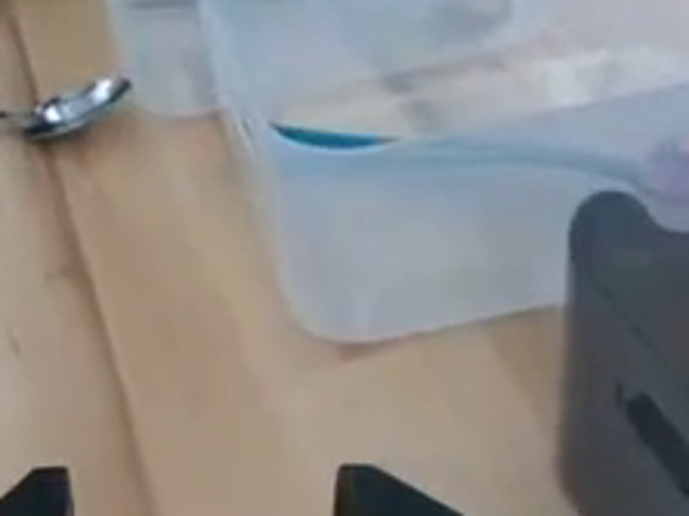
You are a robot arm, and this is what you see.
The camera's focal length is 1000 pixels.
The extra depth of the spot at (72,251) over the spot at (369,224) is 0.057 meters.
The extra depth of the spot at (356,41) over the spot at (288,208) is 0.131 meters.
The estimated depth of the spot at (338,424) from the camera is 0.304 meters.
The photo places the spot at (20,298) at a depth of 0.341 meters.
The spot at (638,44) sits 0.445 meters from the camera.
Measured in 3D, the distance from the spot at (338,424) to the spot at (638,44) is 0.227 meters.
